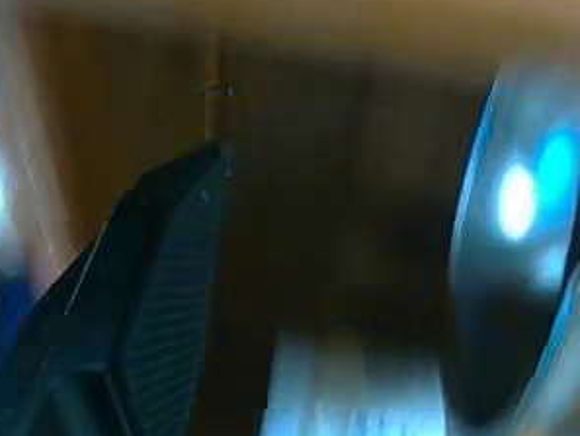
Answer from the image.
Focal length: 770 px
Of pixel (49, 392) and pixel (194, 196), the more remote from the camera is pixel (194, 196).
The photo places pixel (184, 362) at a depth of nine centimetres.
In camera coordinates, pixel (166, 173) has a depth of ten centimetres.
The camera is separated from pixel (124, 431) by eight centimetres.
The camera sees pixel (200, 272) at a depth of ten centimetres.
